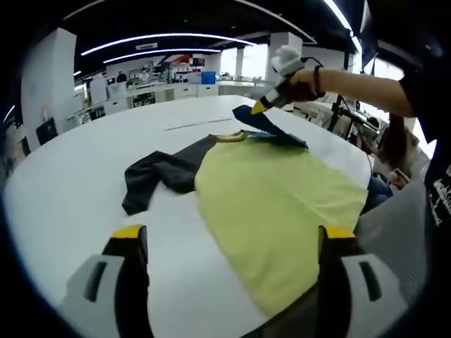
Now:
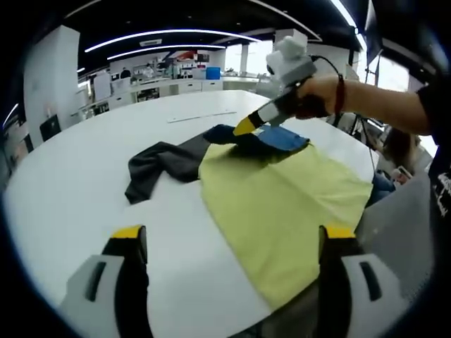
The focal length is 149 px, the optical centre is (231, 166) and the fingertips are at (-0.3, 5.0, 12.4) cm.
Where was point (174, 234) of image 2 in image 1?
[172, 245]
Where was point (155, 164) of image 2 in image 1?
[151, 174]
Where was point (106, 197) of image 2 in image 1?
[103, 207]
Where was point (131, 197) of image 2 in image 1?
[128, 208]
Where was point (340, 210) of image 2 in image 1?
[335, 218]
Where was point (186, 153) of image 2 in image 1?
[182, 163]
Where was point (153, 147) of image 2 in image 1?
[149, 157]
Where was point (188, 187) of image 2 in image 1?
[184, 198]
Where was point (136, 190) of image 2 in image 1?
[133, 201]
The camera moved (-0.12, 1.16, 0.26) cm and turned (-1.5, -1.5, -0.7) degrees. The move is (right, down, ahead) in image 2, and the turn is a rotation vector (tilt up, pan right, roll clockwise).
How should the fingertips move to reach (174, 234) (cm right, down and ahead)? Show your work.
Match in image 1: (172, 245)
Lens distortion: too large to triangulate
Depth by eye ≈ 17.7 cm
Right of the camera ≈ -7.7 cm
Down from the camera ≈ 9.2 cm
From the fingertips = (right, down, depth) - fingertips = (-7.7, 9.2, 17.7) - (-0.3, 5.0, 12.4) = (-7.4, 4.2, 5.3) cm
Would closing now pinch that exact spot? no
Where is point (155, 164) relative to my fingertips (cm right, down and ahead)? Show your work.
Match in image 1: (151, 174)
Lens distortion: small
Without the rotation = (151, 174) rotated by (1.5, 1.5, 0.7) degrees = (156, 169)
Shift in y = 169 - 164 = 5 px, too small to triangulate
Depth by eye ≈ 26.1 cm
Right of the camera ≈ -14.6 cm
Down from the camera ≈ -0.4 cm
From the fingertips = (right, down, depth) - fingertips = (-14.6, -0.4, 26.1) - (-0.3, 5.0, 12.4) = (-14.3, -5.4, 13.7) cm
Would closing now pinch that exact spot? no
